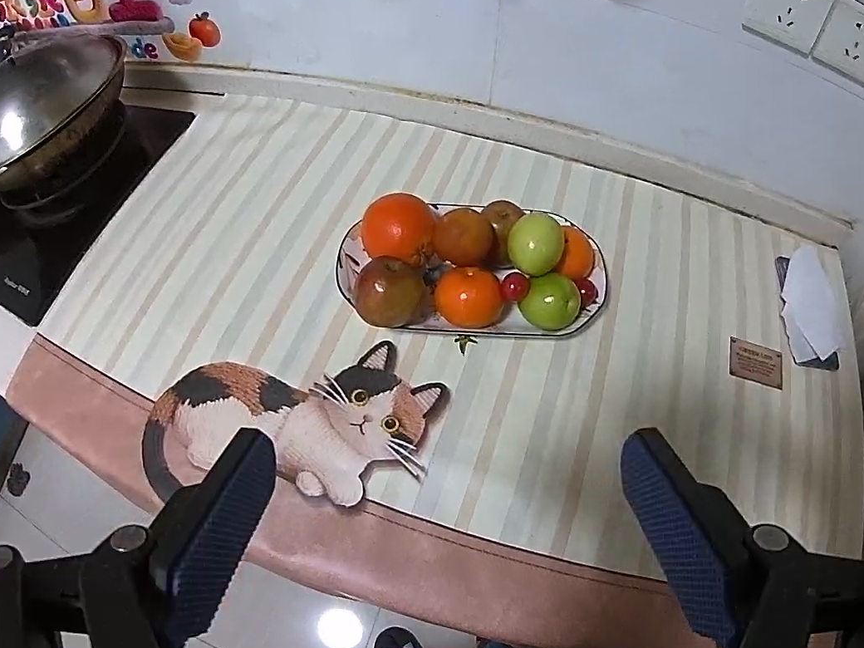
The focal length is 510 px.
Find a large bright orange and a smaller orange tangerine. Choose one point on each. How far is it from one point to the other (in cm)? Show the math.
Large bright orange: pixel (467, 297), depth ≈ 45.3 cm
Smaller orange tangerine: pixel (577, 252), depth ≈ 48.8 cm
Offset across the image ≈ 11.9 cm
Depth offset = 48.8 − 45.3 = 3.5 cm
Total distance = √(offset across the image² + depth offset²) = √(11.9² + 3.5²) = 12.4 cm
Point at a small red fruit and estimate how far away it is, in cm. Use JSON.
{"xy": [513, 286], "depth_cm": 45.4}
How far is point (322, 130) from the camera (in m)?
0.66
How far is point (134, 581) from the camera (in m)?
0.06
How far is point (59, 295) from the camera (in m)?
0.50
